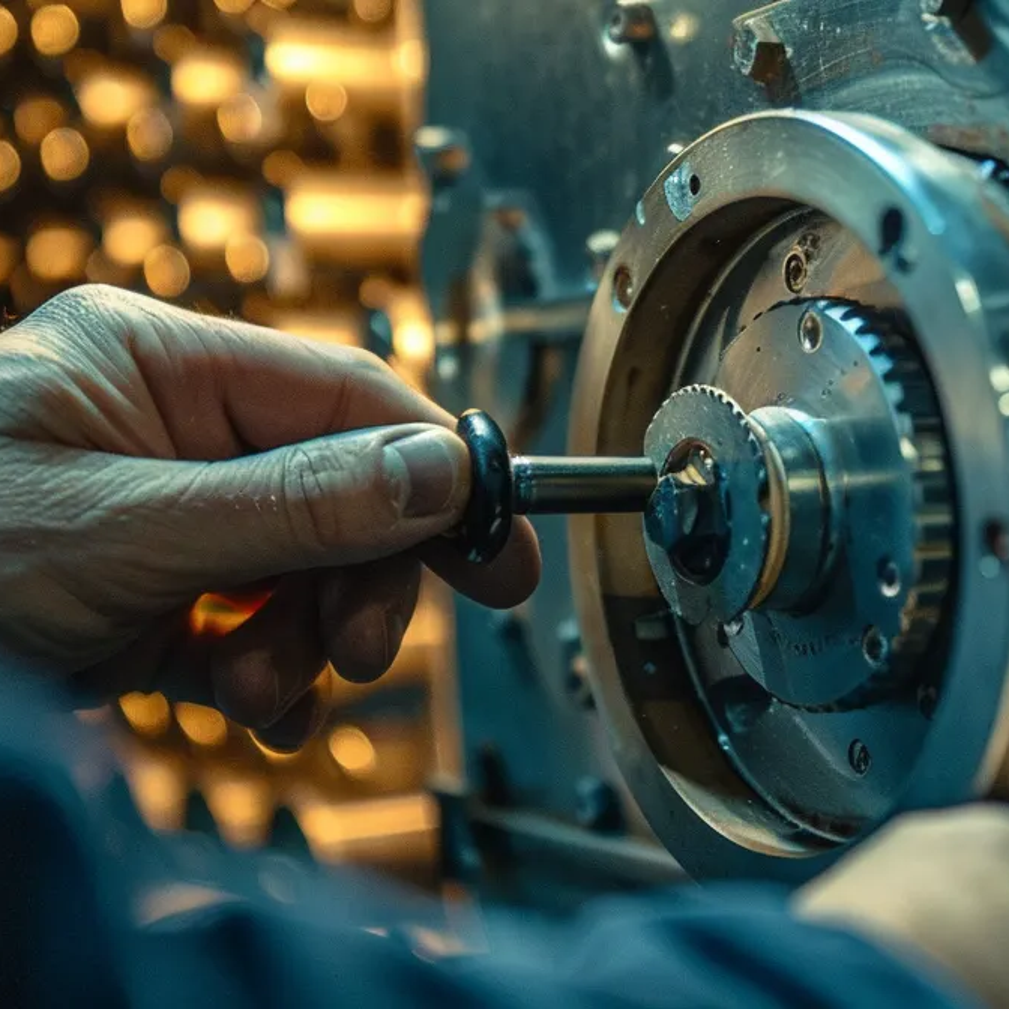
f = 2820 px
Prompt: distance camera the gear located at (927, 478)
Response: 65.5 centimeters

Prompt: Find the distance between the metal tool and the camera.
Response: 68.8 centimeters

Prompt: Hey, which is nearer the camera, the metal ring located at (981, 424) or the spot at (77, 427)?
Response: The metal ring located at (981, 424)

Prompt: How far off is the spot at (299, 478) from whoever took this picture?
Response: 72.6 centimeters

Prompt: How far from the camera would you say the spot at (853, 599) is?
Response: 68.8 centimeters

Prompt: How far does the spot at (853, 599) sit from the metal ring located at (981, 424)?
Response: 7.9 centimeters

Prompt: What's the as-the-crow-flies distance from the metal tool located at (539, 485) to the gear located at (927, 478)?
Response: 9.7 centimeters

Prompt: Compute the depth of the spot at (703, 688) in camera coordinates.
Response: 78.8 centimeters

